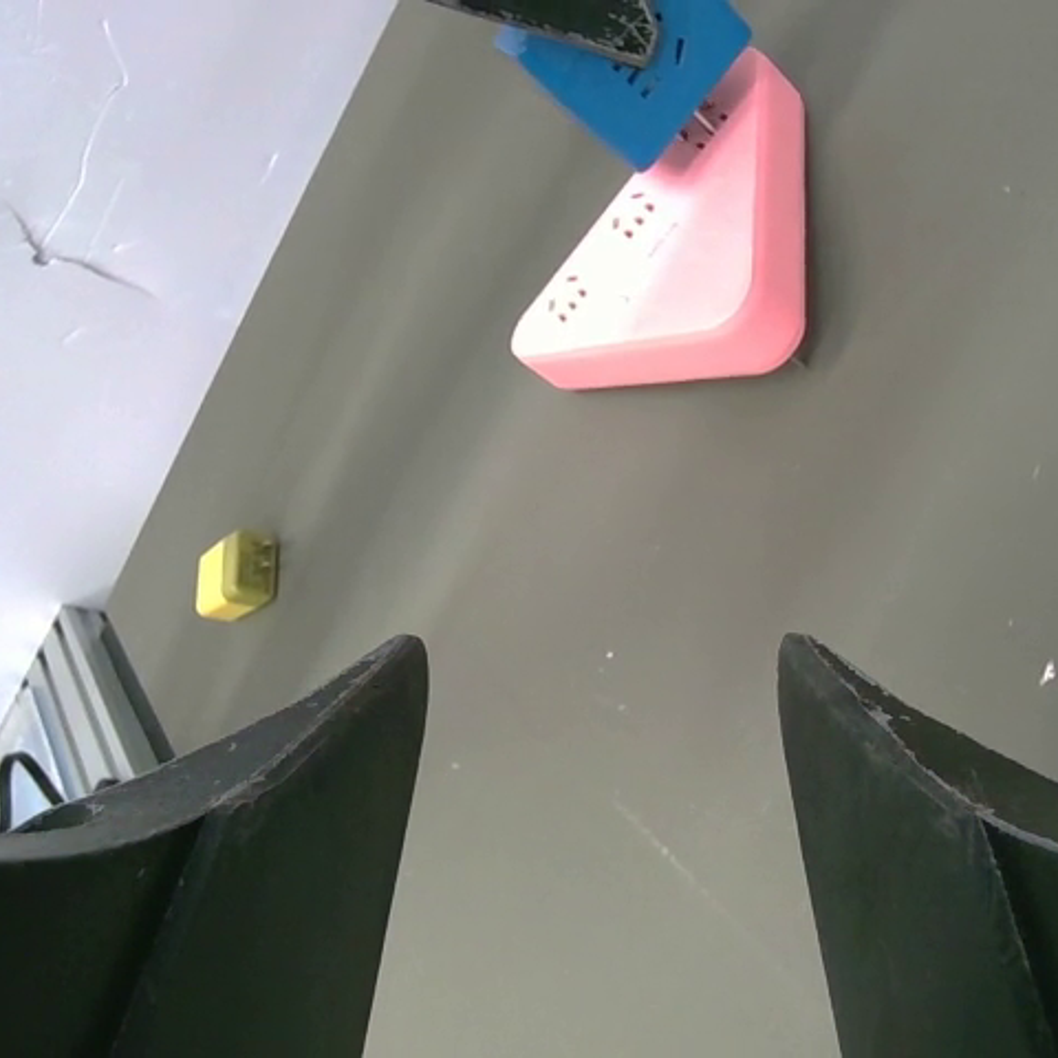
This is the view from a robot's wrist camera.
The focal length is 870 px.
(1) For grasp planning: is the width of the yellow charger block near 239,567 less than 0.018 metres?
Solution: No
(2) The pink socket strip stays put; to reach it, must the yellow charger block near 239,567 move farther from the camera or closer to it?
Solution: Closer
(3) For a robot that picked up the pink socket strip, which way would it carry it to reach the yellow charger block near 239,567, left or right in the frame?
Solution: Left
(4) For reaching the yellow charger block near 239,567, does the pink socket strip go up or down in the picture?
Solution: Down
